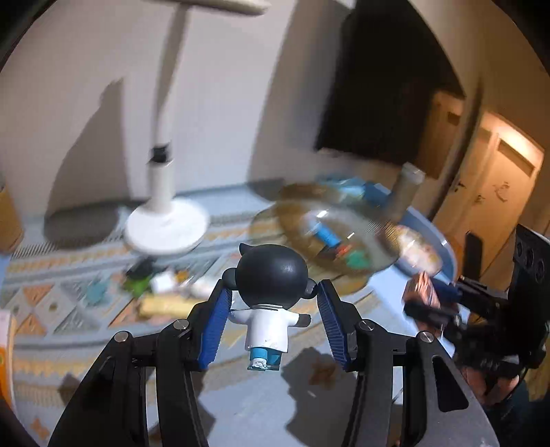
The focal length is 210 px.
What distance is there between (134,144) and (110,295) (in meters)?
0.274

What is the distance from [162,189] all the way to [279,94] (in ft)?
1.027

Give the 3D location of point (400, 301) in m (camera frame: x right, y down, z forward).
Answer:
(0.247, 0.139, 0.337)

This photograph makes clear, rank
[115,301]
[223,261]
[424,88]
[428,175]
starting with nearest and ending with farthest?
[115,301] < [223,261] < [424,88] < [428,175]

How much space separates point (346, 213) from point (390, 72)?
1.275 feet

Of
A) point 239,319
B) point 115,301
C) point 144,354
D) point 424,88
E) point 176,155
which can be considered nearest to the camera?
point 144,354

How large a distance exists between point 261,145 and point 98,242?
1.309ft

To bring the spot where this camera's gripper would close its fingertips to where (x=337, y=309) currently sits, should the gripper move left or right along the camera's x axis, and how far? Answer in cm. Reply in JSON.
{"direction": "right", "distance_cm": 3.0}

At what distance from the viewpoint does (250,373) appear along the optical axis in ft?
0.661

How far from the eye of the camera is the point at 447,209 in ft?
4.535

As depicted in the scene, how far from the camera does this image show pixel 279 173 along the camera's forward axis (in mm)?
535

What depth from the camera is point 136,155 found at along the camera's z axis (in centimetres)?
33.3

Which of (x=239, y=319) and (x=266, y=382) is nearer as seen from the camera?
(x=239, y=319)

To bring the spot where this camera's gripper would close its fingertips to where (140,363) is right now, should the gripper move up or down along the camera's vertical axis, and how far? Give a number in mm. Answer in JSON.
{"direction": "down", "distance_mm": 19}

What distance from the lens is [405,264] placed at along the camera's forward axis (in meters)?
0.409

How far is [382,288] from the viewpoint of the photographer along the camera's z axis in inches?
14.10

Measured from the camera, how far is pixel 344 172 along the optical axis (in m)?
0.648

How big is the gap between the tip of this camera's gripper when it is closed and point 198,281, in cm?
17.7

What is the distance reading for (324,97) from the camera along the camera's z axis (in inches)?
17.42

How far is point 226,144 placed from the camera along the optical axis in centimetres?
41.9

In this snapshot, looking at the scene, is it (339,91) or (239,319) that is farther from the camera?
(339,91)

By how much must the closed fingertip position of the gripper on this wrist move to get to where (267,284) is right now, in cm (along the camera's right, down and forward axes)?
(-0.2, -0.8, -3.1)

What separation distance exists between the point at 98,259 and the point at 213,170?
29.9cm

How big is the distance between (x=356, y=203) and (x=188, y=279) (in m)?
0.409

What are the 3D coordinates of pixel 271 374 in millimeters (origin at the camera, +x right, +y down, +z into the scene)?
(-1, 168, 204)

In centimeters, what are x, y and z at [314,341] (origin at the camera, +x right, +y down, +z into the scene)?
(5.7, 14.9, 25.2)

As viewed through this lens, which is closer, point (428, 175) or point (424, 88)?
point (424, 88)
